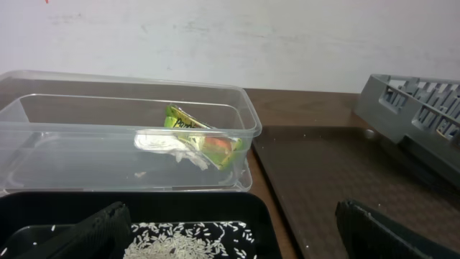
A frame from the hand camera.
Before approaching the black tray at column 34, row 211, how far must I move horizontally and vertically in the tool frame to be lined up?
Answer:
0.20 metres to the left / 0.10 metres down
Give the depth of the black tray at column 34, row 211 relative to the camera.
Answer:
0.23 metres
